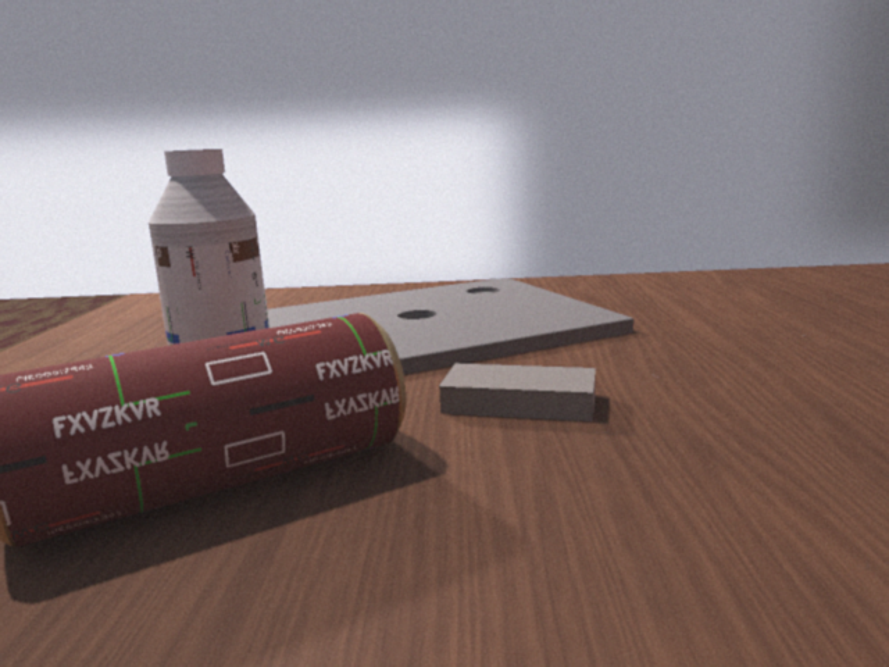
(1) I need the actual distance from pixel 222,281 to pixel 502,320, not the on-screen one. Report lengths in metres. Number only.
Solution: 0.165
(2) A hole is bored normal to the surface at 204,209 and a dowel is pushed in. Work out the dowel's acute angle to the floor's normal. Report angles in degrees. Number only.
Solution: 57
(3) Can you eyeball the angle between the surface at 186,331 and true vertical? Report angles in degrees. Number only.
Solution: 0
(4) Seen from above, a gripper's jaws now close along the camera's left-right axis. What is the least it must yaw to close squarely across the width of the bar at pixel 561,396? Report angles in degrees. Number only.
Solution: 75
